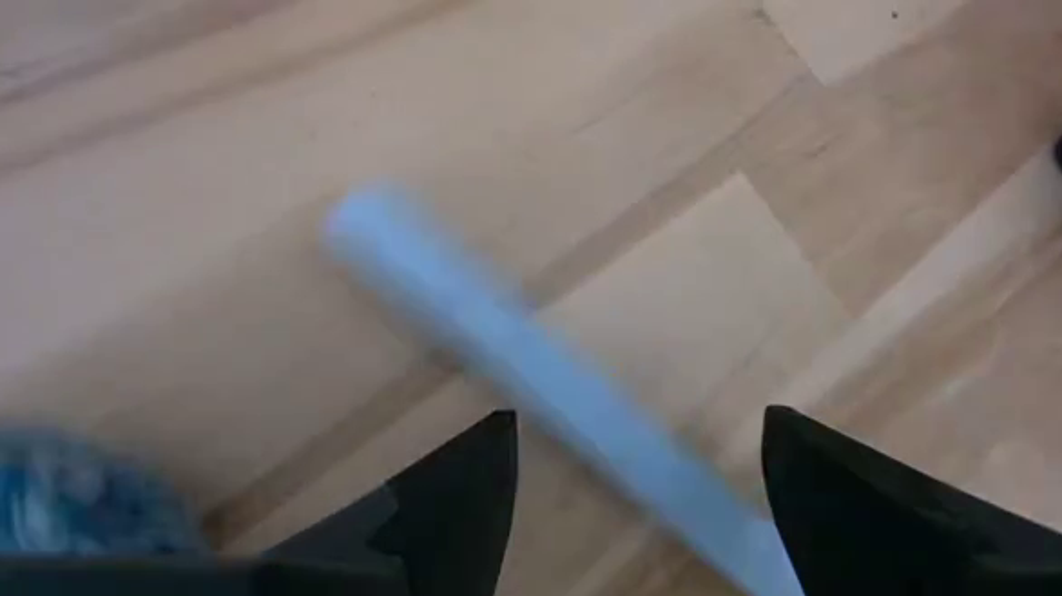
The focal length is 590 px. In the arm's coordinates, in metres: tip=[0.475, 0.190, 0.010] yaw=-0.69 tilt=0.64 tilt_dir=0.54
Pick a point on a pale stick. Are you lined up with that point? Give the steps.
Pale stick: pixel (546, 388)
Spot straight below the gripper: (626, 432)
Gap right in the image ≈ -0.016 m
Gap up in the image ≈ 0.009 m
Image right, in the arm's axes = (cos(yaw), sin(yaw)) = (cos(-0.69), sin(-0.69)) = (0.771, -0.637)
Image up, in the arm's axes = (-sin(yaw), cos(yaw)) = (0.637, 0.771)
Move = gap right × image right + gap up × image up = -0.016 × (0.771, -0.637) + 0.009 × (0.637, 0.771) = (-0.007, 0.017) m
New position = tip + move = (0.475, 0.190) + (-0.007, 0.017) = (0.468, 0.207) m
Length of the move = √((-0.007)² + 0.017²) = 0.018 m
Lined up (within 0.02 m)? 0.018 < 0.02, so yes
